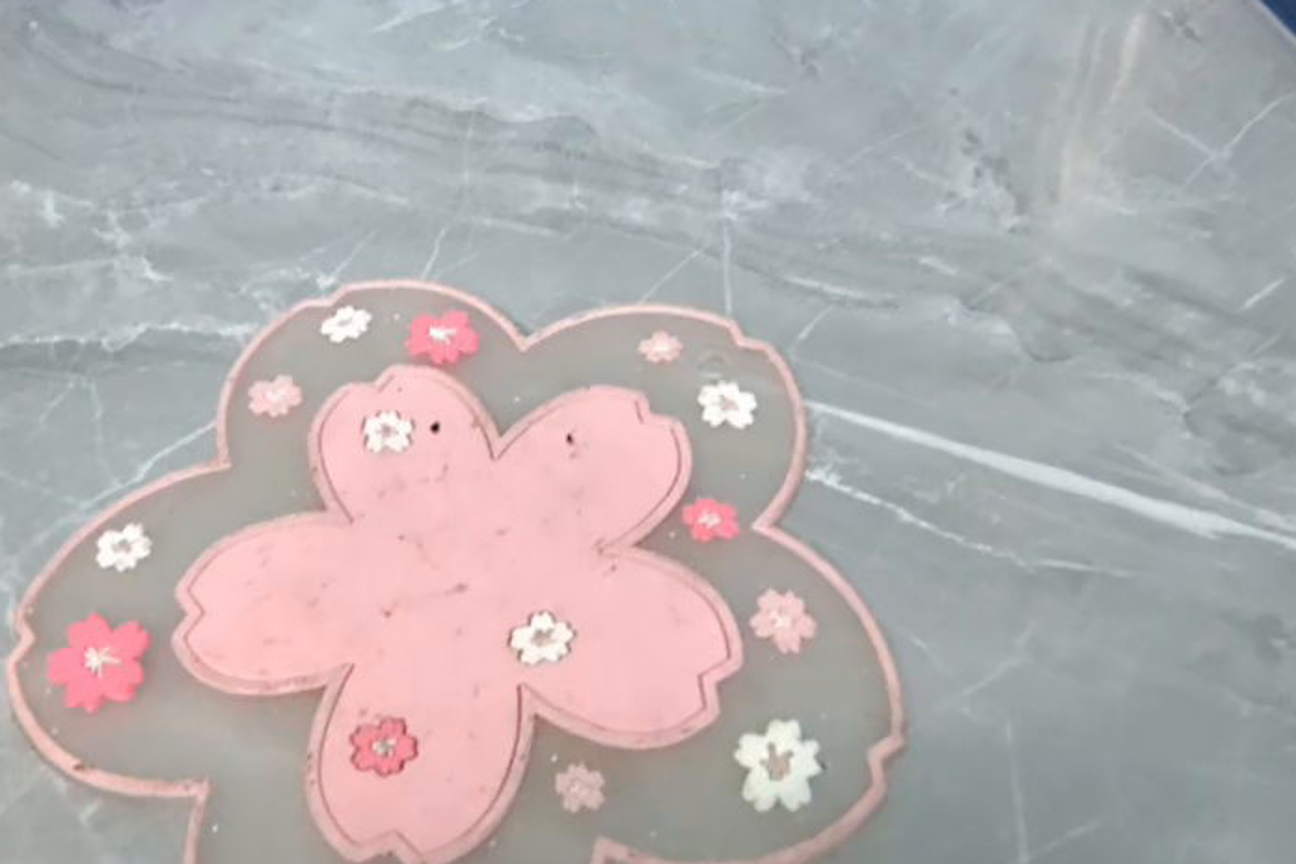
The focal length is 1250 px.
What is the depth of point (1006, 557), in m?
0.234
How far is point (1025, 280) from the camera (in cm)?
28.3
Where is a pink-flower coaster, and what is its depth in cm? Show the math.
Pixel: (507, 661)
Opposite edges: (180, 800), (803, 441)
Apparent size = √((803 − 180)² + (800 − 441)²) = 719 px
True size ≈ 12.9 cm
Distance from the camera = focal length × true size ÷ apparent size = 1250 × 12.9 ÷ 719 = 22.4 cm
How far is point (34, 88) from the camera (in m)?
0.344
